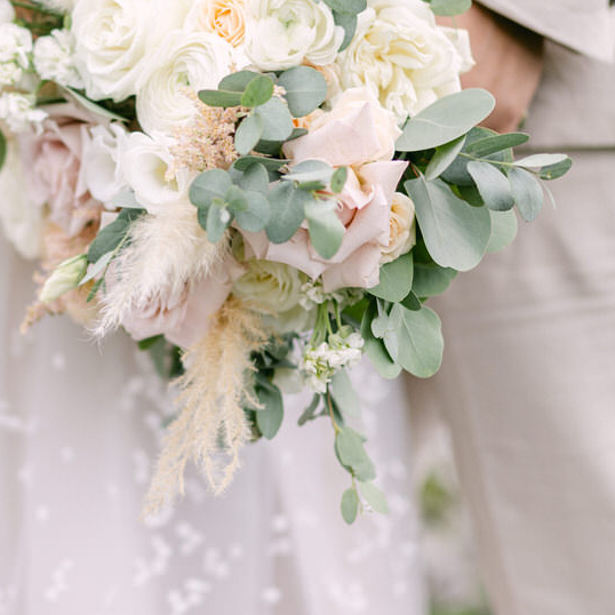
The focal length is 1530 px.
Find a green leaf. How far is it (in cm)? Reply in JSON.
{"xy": [445, 120], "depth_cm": 86.6}
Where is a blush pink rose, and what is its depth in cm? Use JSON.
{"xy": [361, 238], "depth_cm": 82.9}
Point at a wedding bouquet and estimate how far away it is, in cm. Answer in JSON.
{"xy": [222, 134], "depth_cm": 85.8}
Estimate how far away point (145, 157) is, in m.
0.87
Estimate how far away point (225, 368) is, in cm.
91.3
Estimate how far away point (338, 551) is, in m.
1.18
